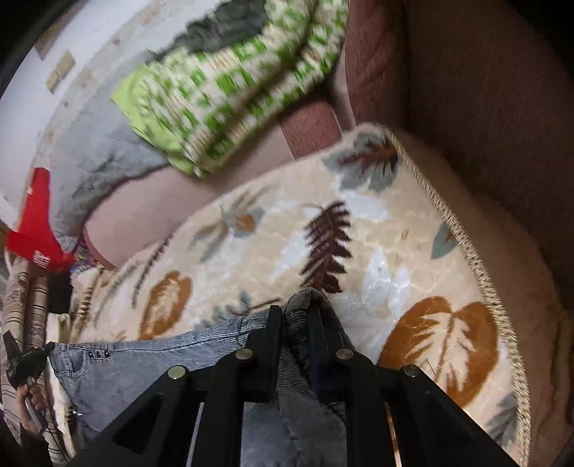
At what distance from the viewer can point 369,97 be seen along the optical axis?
305 millimetres

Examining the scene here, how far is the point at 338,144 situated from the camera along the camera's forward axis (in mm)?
345

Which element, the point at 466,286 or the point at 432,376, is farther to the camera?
the point at 466,286

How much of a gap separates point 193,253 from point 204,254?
0.100 feet

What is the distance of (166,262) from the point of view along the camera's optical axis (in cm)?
37.0

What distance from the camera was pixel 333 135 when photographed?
0.366 meters

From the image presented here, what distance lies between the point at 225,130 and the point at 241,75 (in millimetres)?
91

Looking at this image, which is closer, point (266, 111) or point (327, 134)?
point (266, 111)

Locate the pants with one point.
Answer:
(150, 363)

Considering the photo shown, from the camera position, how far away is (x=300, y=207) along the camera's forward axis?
0.968ft

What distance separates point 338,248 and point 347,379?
0.178 meters

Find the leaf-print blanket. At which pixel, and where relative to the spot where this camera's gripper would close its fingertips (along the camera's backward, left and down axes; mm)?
(377,230), offset (-97, -94, -60)

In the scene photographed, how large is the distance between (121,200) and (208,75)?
370 mm

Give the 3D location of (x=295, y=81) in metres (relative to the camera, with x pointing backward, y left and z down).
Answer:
(-0.270, -0.008, -0.267)

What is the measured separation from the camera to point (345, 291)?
0.206 metres

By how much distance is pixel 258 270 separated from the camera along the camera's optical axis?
0.263 metres

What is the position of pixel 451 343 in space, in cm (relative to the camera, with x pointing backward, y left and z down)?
(-13.0, -13.0, 7.4)

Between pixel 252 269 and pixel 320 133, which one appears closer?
pixel 252 269

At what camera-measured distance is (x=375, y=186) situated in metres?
0.262
